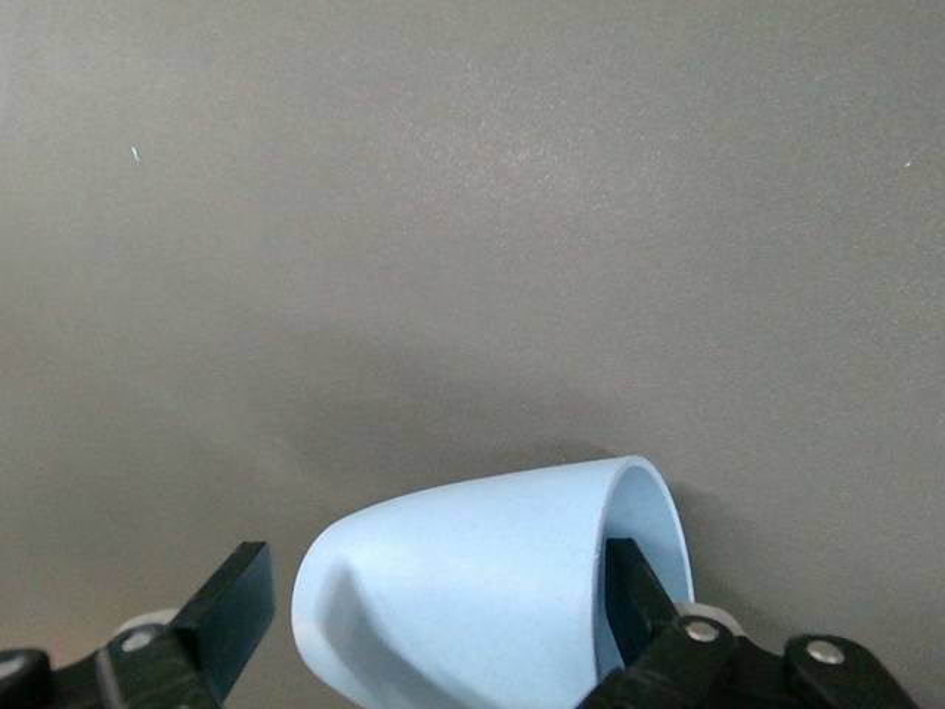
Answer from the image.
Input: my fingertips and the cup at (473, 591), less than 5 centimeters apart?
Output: yes
